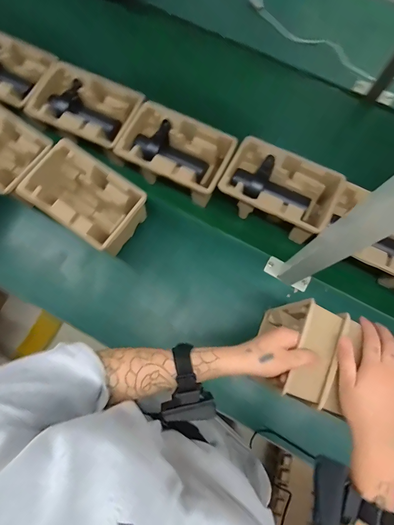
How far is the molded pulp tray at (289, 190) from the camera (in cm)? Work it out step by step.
Endpoints: (227, 167), (332, 214)
True size ≈ 25.4 cm
Size in pixels = sqrt((332 - 227)^2 + (214 - 167)^2) = 115 px
Focal length ≈ 300 px
Distance from the camera = focal length * true size / size in pixels = 300 * 25.4 / 115 = 66.3 cm
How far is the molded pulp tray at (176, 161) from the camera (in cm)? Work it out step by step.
Endpoints: (125, 129), (222, 174)
True size ≈ 23.8 cm
Size in pixels = sqrt((222 - 125)^2 + (174 - 129)^2) = 107 px
Distance from the camera = focal length * true size / size in pixels = 300 * 23.8 / 107 = 66.7 cm
